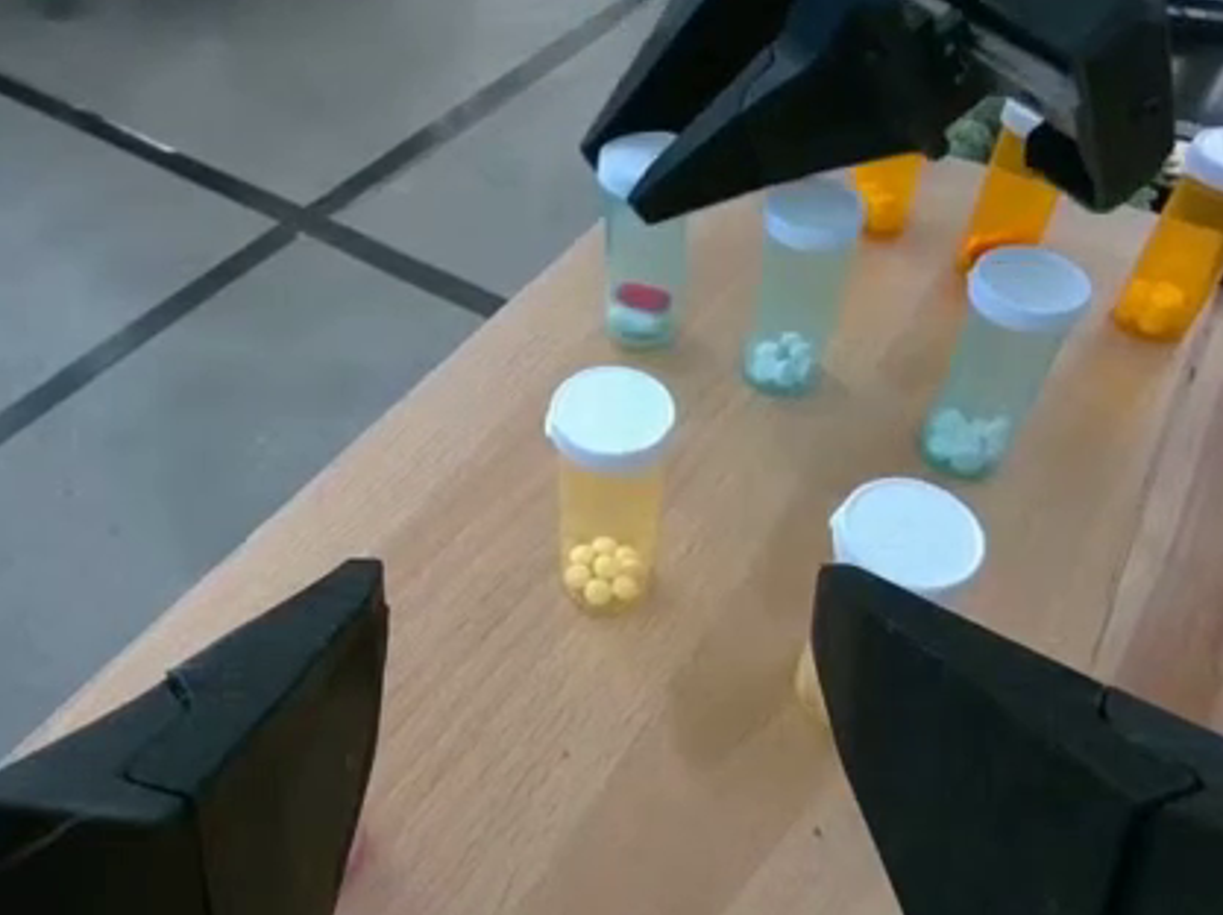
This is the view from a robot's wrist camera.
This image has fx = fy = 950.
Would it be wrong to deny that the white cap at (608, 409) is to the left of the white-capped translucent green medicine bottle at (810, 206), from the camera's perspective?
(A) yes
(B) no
(A)
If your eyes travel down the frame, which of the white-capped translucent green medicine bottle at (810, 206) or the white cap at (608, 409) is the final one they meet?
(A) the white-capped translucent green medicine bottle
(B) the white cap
(B)
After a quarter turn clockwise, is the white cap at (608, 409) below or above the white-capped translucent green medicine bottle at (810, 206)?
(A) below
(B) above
(B)
